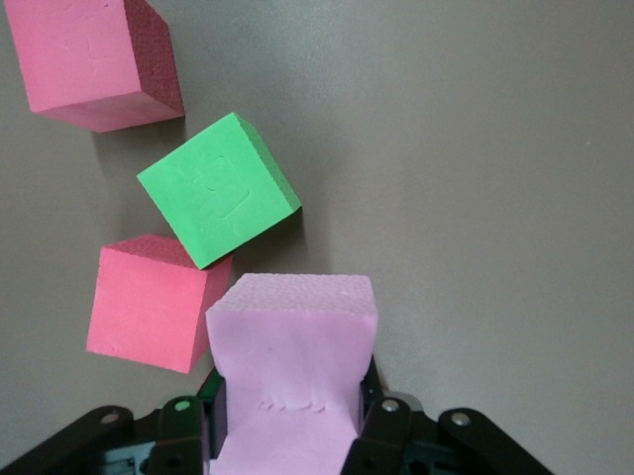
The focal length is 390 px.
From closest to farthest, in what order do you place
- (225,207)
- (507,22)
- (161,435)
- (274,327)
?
(161,435) → (274,327) → (225,207) → (507,22)

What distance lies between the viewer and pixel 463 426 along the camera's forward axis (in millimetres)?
104

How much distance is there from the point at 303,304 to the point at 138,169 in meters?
0.184

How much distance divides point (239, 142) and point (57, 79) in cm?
9.7

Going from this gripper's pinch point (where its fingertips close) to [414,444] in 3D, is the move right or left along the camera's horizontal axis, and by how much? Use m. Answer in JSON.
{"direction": "right", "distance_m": 0.036}

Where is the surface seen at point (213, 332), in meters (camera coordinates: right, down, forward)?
(-0.037, 0.031, 0.131)

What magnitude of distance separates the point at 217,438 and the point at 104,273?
4.96 inches

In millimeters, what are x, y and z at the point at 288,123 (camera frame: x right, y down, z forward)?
(-21, -78, 253)

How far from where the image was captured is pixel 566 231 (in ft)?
0.860

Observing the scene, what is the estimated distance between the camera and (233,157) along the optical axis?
197mm

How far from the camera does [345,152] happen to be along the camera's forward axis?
10.07 inches

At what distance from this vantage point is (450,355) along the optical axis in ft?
0.905

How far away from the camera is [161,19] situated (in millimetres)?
237

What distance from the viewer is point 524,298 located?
0.269 meters

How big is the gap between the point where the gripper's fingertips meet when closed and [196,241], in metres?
0.092

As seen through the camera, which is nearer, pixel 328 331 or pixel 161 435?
pixel 161 435

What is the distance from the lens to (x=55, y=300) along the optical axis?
0.272 meters

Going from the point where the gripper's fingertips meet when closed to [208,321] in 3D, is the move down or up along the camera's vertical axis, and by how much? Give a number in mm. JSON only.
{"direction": "up", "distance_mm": 35}

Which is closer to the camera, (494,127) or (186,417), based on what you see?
(186,417)

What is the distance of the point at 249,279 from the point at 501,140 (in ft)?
0.640

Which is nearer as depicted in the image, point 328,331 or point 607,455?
point 328,331

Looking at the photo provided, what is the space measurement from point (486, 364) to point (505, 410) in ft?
0.130

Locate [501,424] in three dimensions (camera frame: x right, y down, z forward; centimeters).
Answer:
(13.5, 13.6, 28.4)

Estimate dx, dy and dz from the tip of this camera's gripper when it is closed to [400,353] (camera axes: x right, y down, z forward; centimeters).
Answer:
(6.8, 1.9, 11.2)

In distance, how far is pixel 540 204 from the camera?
0.260 m

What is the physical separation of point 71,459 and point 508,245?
26.1cm

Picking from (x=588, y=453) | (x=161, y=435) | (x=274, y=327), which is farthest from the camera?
(x=588, y=453)
